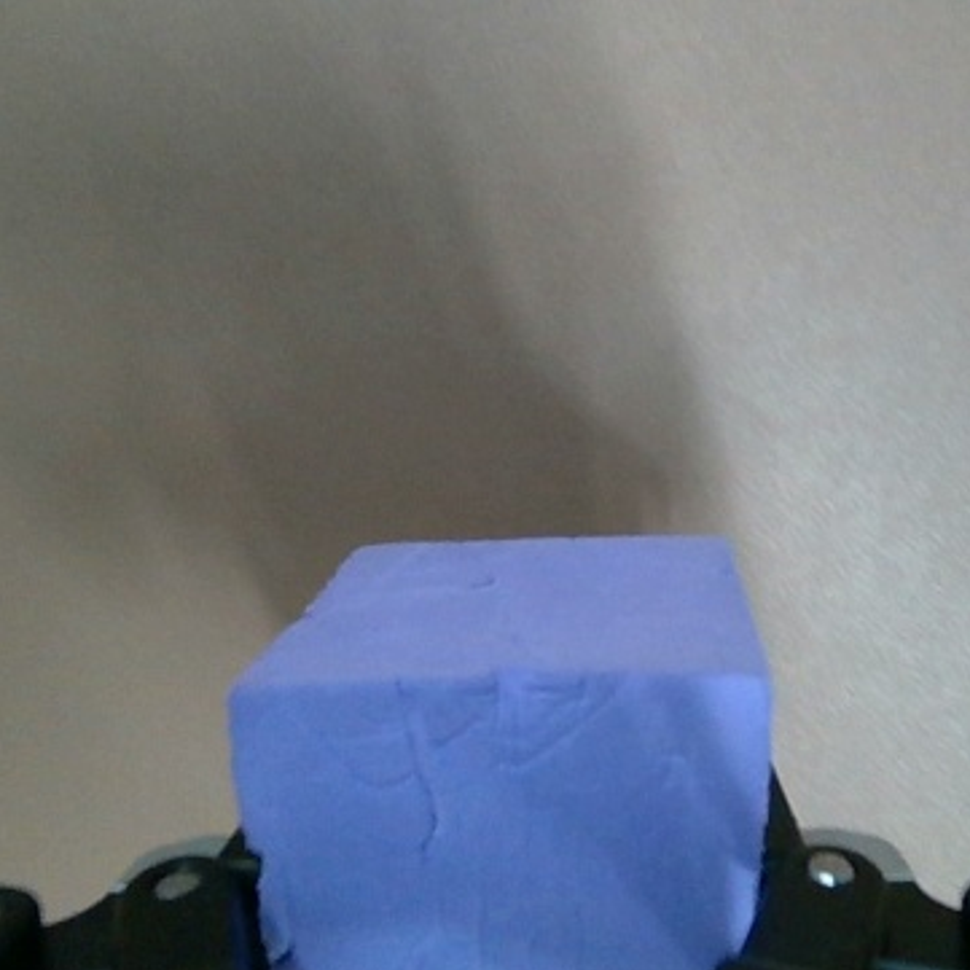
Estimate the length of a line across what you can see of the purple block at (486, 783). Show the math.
Real size ≈ 5.5 cm
Endpoints: (237, 783), (767, 783)
Size in pixels = 767 - 237 = 530 px
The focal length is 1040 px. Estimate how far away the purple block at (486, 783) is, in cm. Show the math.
Depth = focal length * real size / size in pixels = 1040 * 5.5 / 530 = 10.8 cm
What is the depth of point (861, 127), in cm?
19.5
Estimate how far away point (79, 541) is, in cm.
20.4
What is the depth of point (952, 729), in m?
0.205
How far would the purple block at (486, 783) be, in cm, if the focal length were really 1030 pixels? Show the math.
Depth = focal length * real size / size in pixels = 1030 * 5.5 / 530 = 10.7 cm
